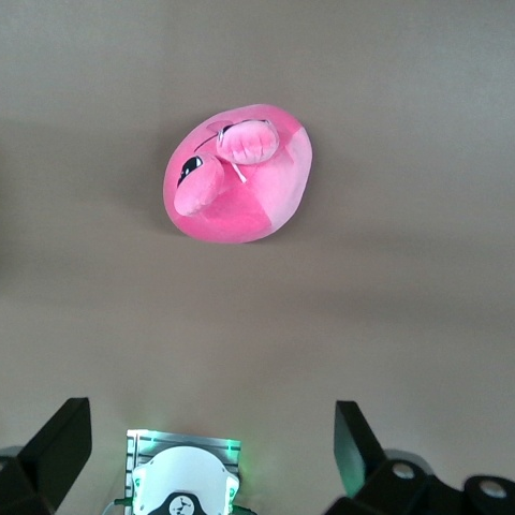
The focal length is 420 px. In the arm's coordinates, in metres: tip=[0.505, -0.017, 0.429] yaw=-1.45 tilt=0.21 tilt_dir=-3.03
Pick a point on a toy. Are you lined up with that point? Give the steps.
Toy: pixel (236, 176)
Going straight down, the gripper lands at: (232, 227)
Error right in the picture ~ 0.006 m
Error up in the picture ~ 0.058 m
Picture right, in the arm's axes = (cos(yaw), sin(yaw)) = (cos(-1.45), sin(-1.45)) = (0.121, -0.993)
Picture up, in the arm's axes = (-sin(yaw), cos(yaw)) = (0.993, 0.121)
Move = error right * picture right + error up * picture up = 0.006 * (0.121, -0.993) + 0.058 * (0.993, 0.121) = (0.058, 0.001) m
Goal = tip + move = (0.505, -0.017) + (0.058, 0.001) = (0.563, -0.016) m
Distance to move = sqrt(0.058**2 + 0.001**2) = 0.058 m
Lined up (within 0.02 m)? 0.058 >= 0.02, so no
